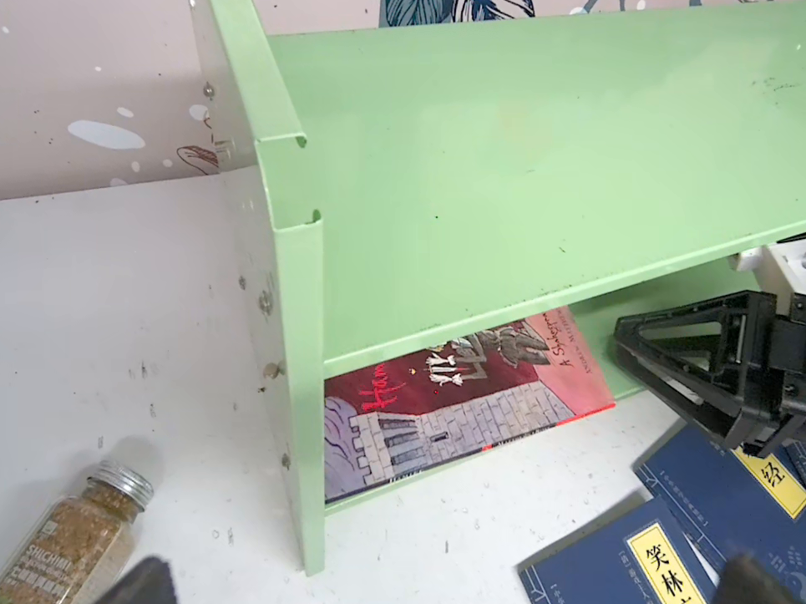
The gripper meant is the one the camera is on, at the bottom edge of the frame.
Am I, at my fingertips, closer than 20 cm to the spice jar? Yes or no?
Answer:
No.
